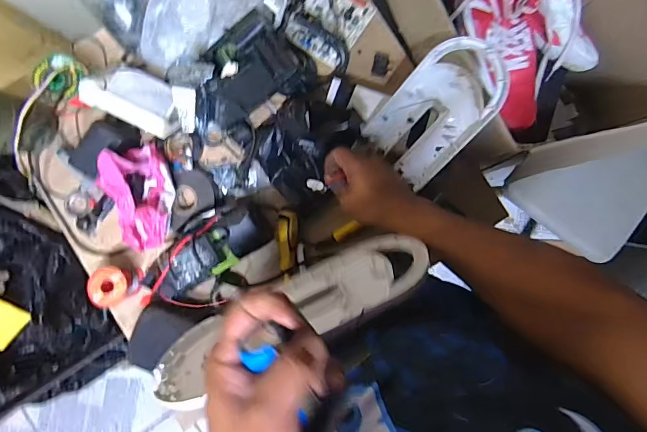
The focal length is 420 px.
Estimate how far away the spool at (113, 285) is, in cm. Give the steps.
Edge pixels: (86, 286), (141, 286)
Physical size ≈ 8.1 cm
Size in pixels = 141 - 86 = 55 px
Depth = focal length * physical size / size in pixels = 420 * 8.1 / 55 = 61.9 cm
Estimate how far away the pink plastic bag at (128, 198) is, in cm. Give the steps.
Edge pixels: (109, 149), (144, 253)
Physical size ≈ 15.8 cm
Size in pixels = sqrt((144 - 109)^2 + (253 - 149)^2) = 110 px
Depth = focal length * physical size / size in pixels = 420 * 15.8 / 110 = 60.3 cm
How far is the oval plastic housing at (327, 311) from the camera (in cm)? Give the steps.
Edge pixels: (155, 390), (425, 245)
Physical size ≈ 32.5 cm
Size in pixels = sqrt((425 - 155)^2 + (390 - 245)^2) = 306 px
Depth = focal length * physical size / size in pixels = 420 * 32.5 / 306 = 44.6 cm
